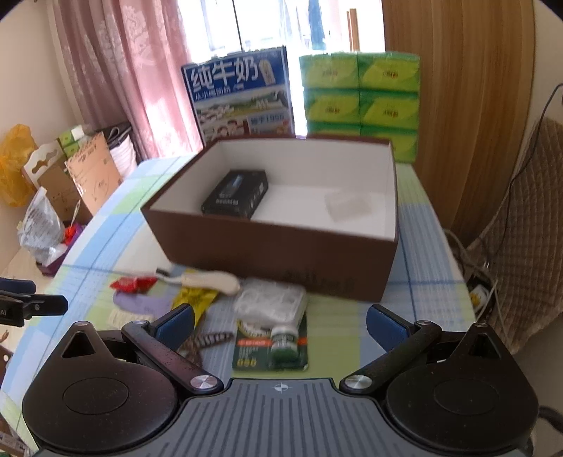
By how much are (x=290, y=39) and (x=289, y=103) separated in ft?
4.89

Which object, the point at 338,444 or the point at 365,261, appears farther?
the point at 365,261

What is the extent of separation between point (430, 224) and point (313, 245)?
26.0 cm

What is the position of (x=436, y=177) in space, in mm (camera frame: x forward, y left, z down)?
(685, -474, -200)

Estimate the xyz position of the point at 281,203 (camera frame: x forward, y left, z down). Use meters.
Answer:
(0.489, -0.002, -0.074)

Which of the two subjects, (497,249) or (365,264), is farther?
(497,249)

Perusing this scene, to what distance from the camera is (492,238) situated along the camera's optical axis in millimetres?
660

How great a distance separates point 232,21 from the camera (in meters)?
1.13

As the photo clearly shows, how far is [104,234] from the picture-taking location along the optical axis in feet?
1.69

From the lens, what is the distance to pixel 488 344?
0.06m

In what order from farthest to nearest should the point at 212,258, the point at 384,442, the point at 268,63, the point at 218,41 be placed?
1. the point at 218,41
2. the point at 268,63
3. the point at 212,258
4. the point at 384,442

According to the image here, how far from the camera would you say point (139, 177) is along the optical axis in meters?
0.68

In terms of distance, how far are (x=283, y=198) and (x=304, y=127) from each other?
221mm

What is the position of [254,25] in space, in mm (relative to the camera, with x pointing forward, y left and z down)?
(1248, 165, -1389)

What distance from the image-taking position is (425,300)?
307 millimetres

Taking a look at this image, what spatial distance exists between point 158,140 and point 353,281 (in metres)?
1.69

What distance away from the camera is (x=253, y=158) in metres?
0.50

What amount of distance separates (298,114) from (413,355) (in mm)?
604

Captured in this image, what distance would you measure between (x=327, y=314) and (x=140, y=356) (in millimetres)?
274

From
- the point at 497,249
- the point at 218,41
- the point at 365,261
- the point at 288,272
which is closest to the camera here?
the point at 365,261

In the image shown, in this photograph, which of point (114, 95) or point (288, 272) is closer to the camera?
point (288, 272)

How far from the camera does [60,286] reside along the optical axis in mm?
414

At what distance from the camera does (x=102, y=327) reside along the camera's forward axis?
0.34 meters
